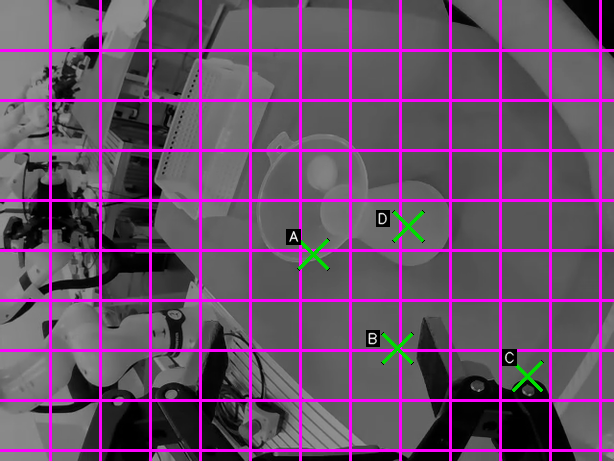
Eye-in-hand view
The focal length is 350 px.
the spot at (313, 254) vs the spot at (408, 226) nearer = The spot at (313, 254)
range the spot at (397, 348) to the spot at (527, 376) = 0.173 m
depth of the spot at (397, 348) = 0.431 m
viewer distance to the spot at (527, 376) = 0.321 m
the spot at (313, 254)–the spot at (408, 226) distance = 0.128 m
